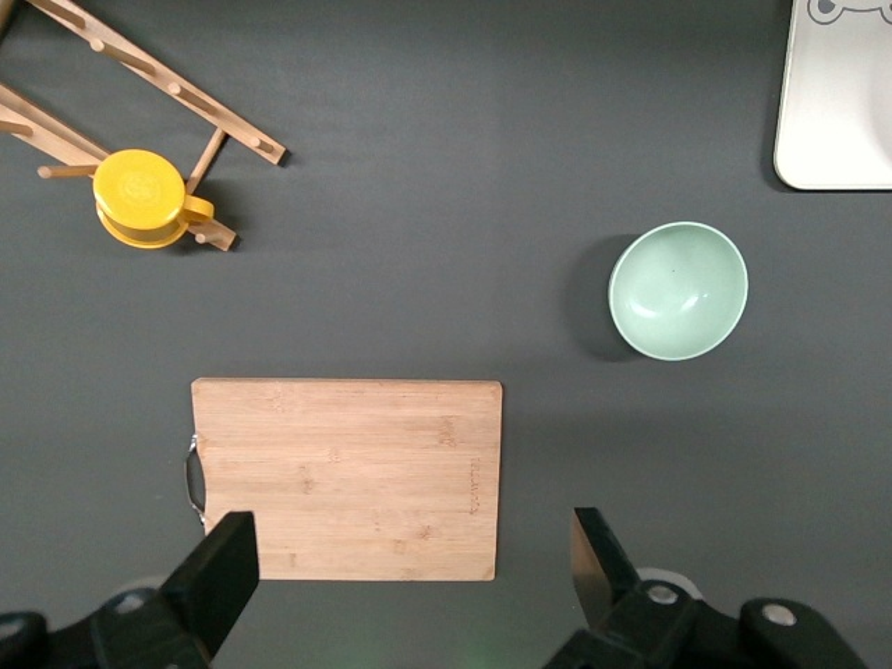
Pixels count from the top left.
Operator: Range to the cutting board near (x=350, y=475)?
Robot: 59.6cm
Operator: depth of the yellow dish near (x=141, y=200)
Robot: 44.1cm
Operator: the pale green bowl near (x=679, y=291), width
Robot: 13.2cm
